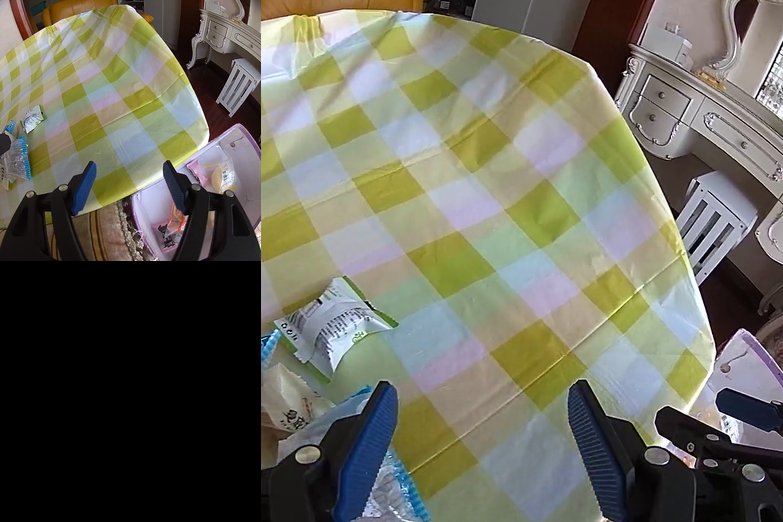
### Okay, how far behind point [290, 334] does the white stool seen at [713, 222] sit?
About 900 mm.

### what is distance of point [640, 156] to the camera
About 329 mm.

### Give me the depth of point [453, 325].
About 248 mm.

